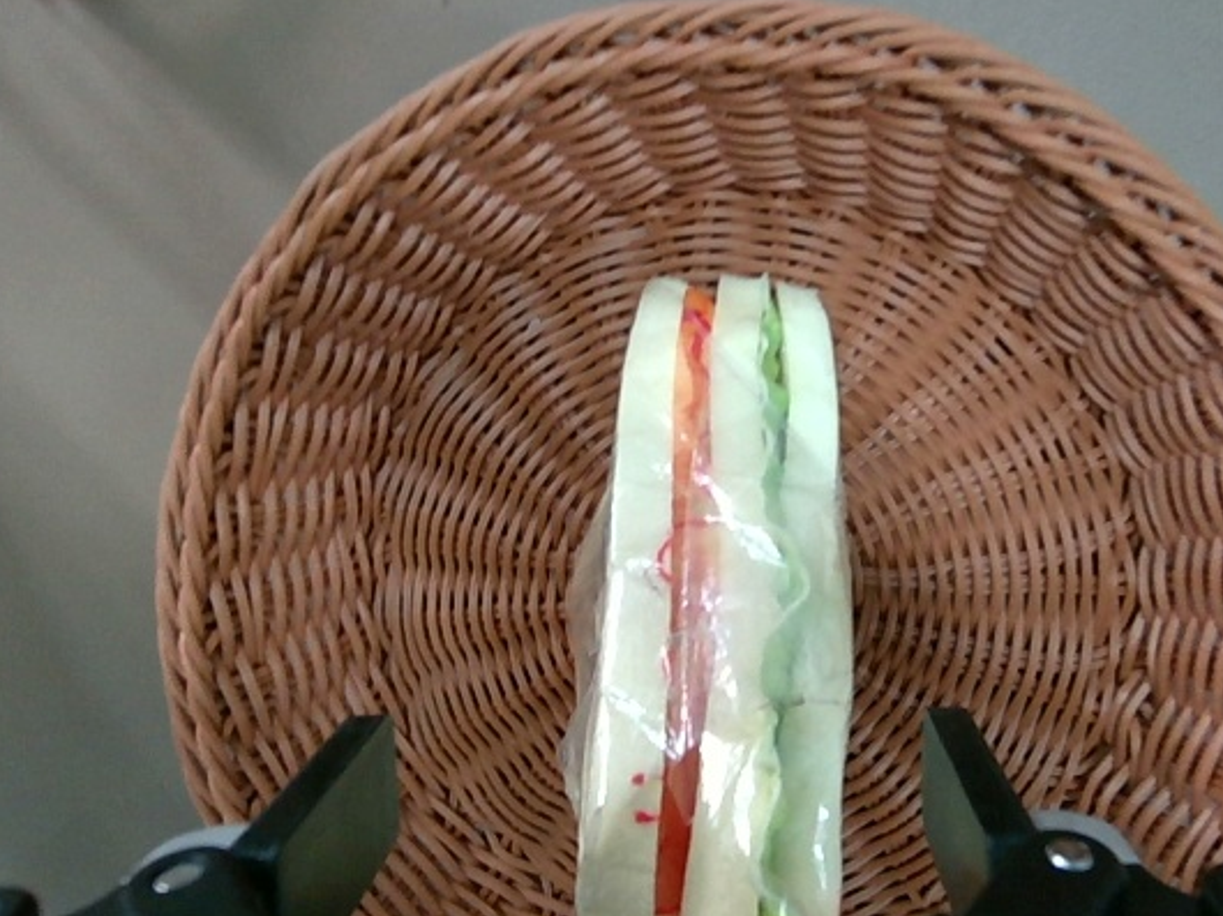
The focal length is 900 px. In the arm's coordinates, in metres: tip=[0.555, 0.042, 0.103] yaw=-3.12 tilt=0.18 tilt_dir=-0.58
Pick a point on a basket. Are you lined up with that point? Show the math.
Basket: pixel (393, 430)
Where the gripper would land: (653, 683)
Error right in the image ≈ -0.102 m
Error up in the image ≈ 0.036 m
Image right, in the arm's axes = (cos(yaw), sin(yaw)) = (cos(-3.12), sin(-3.12)) = (-1.000, -0.022)
Image up, in the arm's axes = (-sin(yaw), cos(yaw)) = (0.022, -1.000)
Move = error right * image right + error up * image up = -0.102 * (-1.000, -0.022) + 0.036 * (0.022, -1.000) = (0.103, -0.034) m
New position = tip + move = (0.555, 0.042) + (0.103, -0.034) = (0.658, 0.008) m
Length of the move = sqrt(0.103^2 + (-0.034)^2) = 0.108 m
Lined up (within 0.02 m)? 0.108 >= 0.02, so no
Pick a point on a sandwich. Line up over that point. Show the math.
Sandwich: pixel (721, 637)
Where the gripper would land: (653, 683)
Error right in the image ≈ 0.012 m
Error up in the image ≈ 0.007 m
Image right, in the arm's axes = (cos(yaw), sin(yaw)) = (cos(-3.12), sin(-3.12)) = (-1.000, -0.022)
Image up, in the arm's axes = (-sin(yaw), cos(yaw)) = (0.022, -1.000)
Move = error right * image right + error up * image up = 0.012 * (-1.000, -0.022) + 0.007 * (0.022, -1.000) = (-0.012, -0.007) m
New position = tip + move = (0.555, 0.042) + (-0.012, -0.007) = (0.543, 0.035) m
Length of the move = sqrt((-0.012)^2 + (-0.007)^2) = 0.014 m
Lined up already (within 0.02 m)? 0.014 < 0.02, so yes
